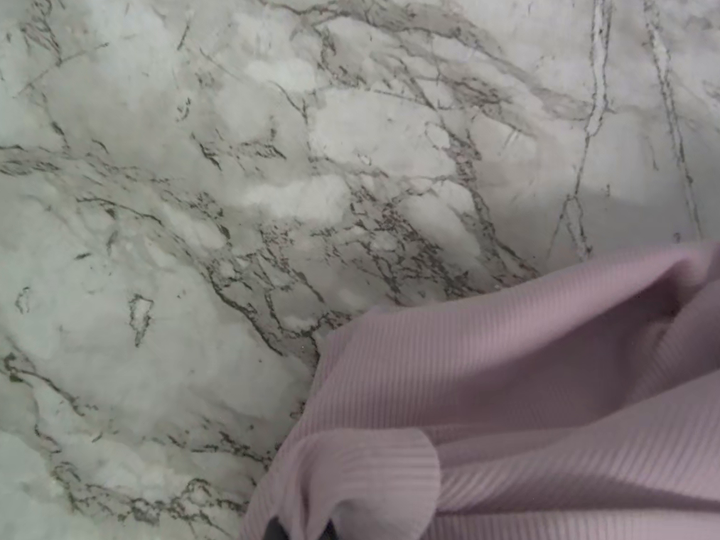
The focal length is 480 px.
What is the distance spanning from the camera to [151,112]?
0.556 ft

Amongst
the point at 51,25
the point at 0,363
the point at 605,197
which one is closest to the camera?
the point at 0,363

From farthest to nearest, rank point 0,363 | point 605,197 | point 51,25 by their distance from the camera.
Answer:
point 605,197, point 51,25, point 0,363

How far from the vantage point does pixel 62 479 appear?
136 millimetres

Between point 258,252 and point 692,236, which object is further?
point 692,236

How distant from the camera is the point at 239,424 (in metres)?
0.154

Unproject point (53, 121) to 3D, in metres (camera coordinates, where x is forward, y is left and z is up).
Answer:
(0.159, 0.112, 0.050)

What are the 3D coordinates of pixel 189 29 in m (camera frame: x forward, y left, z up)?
(0.181, 0.068, 0.089)

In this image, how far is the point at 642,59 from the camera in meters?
0.236

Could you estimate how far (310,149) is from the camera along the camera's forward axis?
0.183 meters

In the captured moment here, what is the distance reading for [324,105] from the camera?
18.9 cm

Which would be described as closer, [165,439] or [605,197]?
[165,439]

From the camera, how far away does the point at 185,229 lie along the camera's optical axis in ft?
0.536

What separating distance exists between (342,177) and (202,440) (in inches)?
4.01

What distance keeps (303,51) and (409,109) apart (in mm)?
48

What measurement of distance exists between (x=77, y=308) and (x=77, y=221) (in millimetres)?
29

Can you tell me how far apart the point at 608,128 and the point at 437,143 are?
7.9 cm

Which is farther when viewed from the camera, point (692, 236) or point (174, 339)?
point (692, 236)

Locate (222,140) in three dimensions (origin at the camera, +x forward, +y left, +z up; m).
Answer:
(0.175, 0.052, 0.046)

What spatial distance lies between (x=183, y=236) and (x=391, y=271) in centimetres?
7.7

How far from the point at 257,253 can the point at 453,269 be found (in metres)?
0.074

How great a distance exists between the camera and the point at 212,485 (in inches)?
5.79

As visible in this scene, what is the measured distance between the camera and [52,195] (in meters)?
0.153
